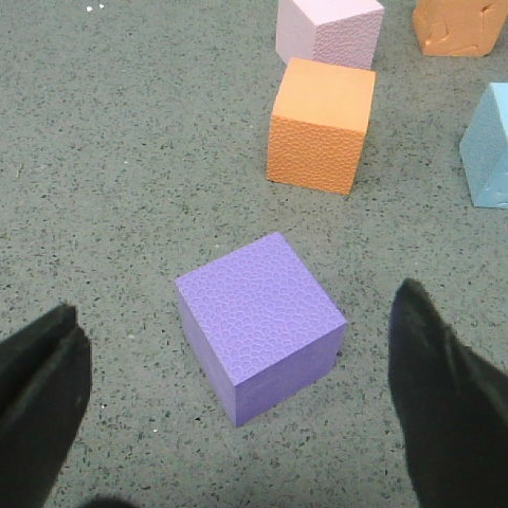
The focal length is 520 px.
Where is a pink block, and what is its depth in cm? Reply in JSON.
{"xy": [337, 32], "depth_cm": 39.1}
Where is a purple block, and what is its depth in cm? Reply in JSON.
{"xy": [264, 327], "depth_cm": 23.4}
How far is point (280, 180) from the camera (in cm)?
36.3
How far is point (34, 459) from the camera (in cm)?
8.6
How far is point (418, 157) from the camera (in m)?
0.384
